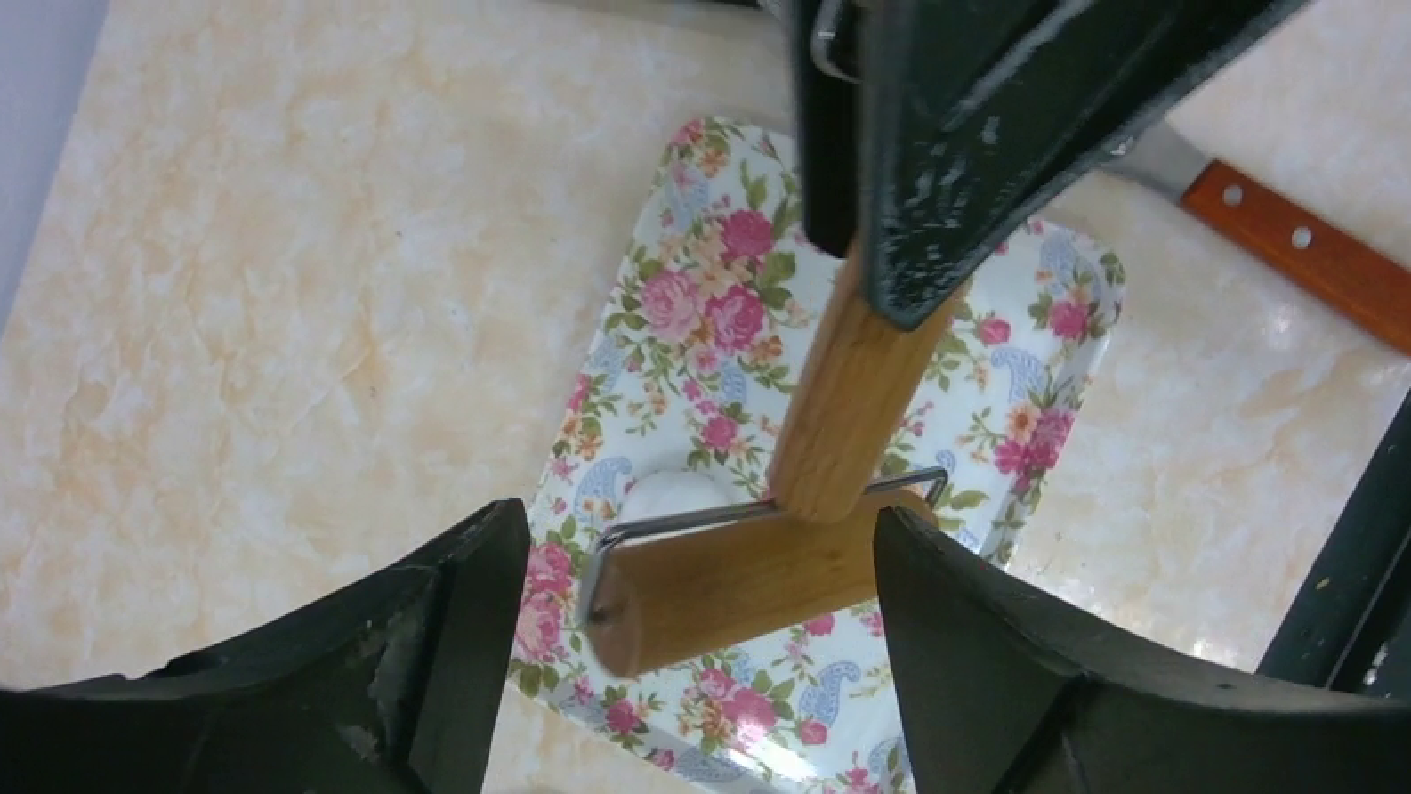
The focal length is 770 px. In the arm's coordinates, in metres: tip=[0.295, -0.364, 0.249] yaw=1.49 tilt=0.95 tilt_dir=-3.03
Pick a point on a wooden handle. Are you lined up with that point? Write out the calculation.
Wooden handle: at (1328, 262)
Spot straight below the gripper: (731, 516)
Offset right in the image ≈ 0.205 m
Offset up in the image ≈ 0.094 m
Image right, in the arm's axes = (cos(yaw), sin(yaw)) = (cos(1.49), sin(1.49)) = (0.081, 0.997)
Image up, in the arm's axes = (-sin(yaw), cos(yaw)) = (-0.997, 0.081)
Move = offset right × image right + offset up × image up = 0.205 × (0.081, 0.997) + 0.094 × (-0.997, 0.081) = (-0.077, 0.212) m
Target = tip + move = (0.295, -0.364) + (-0.077, 0.212) = (0.218, -0.152) m
Distance to move = √((-0.077)² + 0.212²) = 0.226 m
Lined up (within 0.02 m)? 0.226 ≥ 0.02, so no
